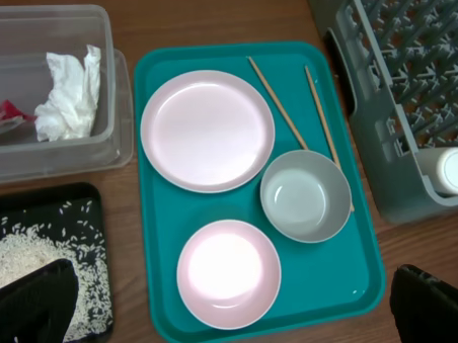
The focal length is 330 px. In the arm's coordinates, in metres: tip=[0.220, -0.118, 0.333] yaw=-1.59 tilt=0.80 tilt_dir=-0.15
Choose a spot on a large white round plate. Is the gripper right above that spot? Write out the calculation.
Large white round plate: pixel (207, 121)
Where the gripper would land: (197, 276)
Gap right in the picture: about 0.004 m
Gap up in the picture: about 0.213 m
Picture right, in the arm's axes = (cos(yaw), sin(yaw)) = (cos(-1.59), sin(-1.59)) = (-0.019, -1.000)
Picture up, in the arm's axes = (-sin(yaw), cos(yaw)) = (1.000, -0.019)
Move = gap right * picture right + gap up * picture up = 0.004 * (-0.019, -1.000) + 0.213 * (1.000, -0.019) = (0.213, -0.008) m
Target = tip + move = (0.220, -0.118) + (0.213, -0.008) = (0.433, -0.126) m
Length of the move = sqrt(0.213^2 + (-0.008)^2) = 0.213 m
Lined up (within 0.02 m)? 0.213 >= 0.02, so no
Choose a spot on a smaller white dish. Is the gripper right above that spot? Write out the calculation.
Smaller white dish: pixel (229, 261)
Where the gripper would land: (197, 276)
Gap right in the picture: about 0.040 m
Gap up in the picture: about 0.019 m
Picture right, in the arm's axes = (cos(yaw), sin(yaw)) = (cos(-1.59), sin(-1.59)) = (-0.019, -1.000)
Picture up, in the arm's axes = (-sin(yaw), cos(yaw)) = (1.000, -0.019)
Move = gap right * picture right + gap up * picture up = 0.040 * (-0.019, -1.000) + 0.019 * (1.000, -0.019) = (0.018, -0.040) m
Target = tip + move = (0.220, -0.118) + (0.018, -0.040) = (0.238, -0.158) m
Length of the move = sqrt(0.018^2 + (-0.040)^2) = 0.044 m
Lined up (within 0.02 m)? 0.044 >= 0.02, so no
